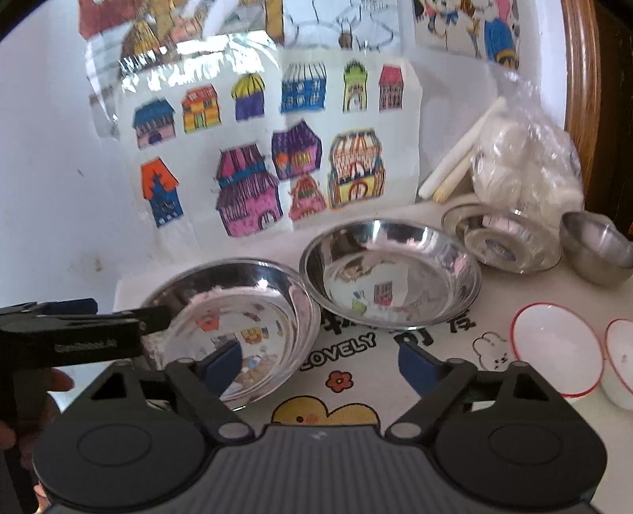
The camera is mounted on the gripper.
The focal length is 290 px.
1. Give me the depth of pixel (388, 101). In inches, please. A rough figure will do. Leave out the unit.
13
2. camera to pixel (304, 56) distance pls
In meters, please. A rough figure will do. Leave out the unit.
0.26
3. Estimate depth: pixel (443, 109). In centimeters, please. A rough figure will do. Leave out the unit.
36
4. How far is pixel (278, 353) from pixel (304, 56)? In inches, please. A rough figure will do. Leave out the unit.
12
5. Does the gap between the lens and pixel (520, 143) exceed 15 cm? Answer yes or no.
yes
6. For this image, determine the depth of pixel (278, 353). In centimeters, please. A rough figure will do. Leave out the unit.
21
